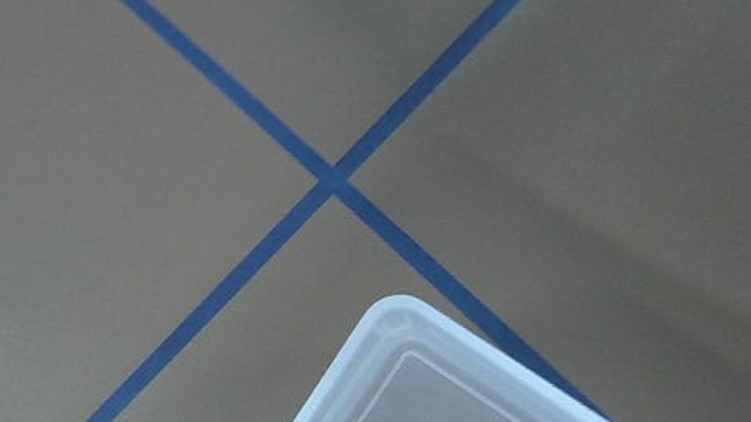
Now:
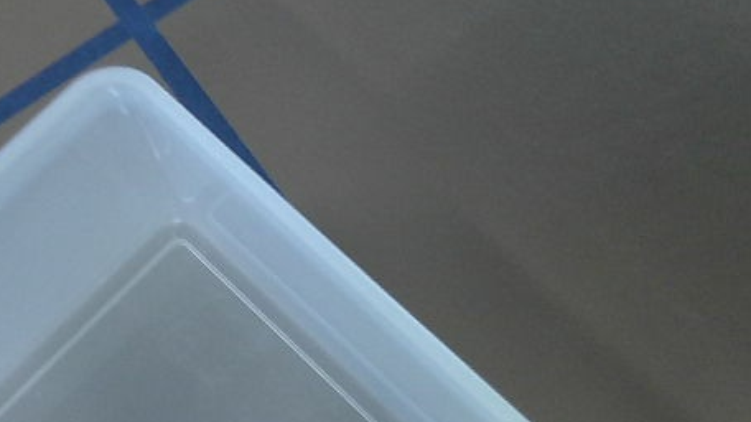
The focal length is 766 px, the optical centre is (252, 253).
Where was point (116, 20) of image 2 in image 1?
[317, 182]
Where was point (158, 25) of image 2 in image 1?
[351, 180]
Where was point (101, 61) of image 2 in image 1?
[314, 217]
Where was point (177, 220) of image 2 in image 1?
[401, 335]
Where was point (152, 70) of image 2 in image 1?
[354, 217]
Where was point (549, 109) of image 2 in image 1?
[684, 195]
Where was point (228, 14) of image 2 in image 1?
[404, 160]
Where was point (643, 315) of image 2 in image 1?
out of view
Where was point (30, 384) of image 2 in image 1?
out of view
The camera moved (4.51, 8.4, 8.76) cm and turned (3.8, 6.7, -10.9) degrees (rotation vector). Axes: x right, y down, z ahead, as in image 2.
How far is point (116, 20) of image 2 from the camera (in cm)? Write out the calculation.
Same point in image 1: (317, 182)
Lens distortion: small
With the camera's turn undone = (317, 182) rotated by (-3.8, -6.7, 10.9) degrees = (235, 238)
Parallax in y = 238 - 20 = 218 px
Pixels from centre = 238 - 253 = -15 px
Depth = (focal length · move down - pixels from centre · move ahead) / parallax = (766 · 8.4 - (-15) · 8.76) / 218 = (6434.4 - (-131.4)) / 218 = 6565.8 / 218 = 30.1 cm
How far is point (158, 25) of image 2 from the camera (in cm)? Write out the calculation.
Same point in image 1: (351, 180)
Lens distortion: small
With the camera's turn undone = (351, 180) rotated by (-3.8, -6.7, 10.9) degrees = (268, 243)
Parallax in y = 243 - 25 = 218 px
Pixels from centre = 243 - 253 = -10 px
Depth = (focal length · move down - pixels from centre · move ahead) / parallax = (766 · 8.4 - (-10) · 8.76) / 218 = (6434.4 - (-87.6)) / 218 = 6522 / 218 = 29.9 cm
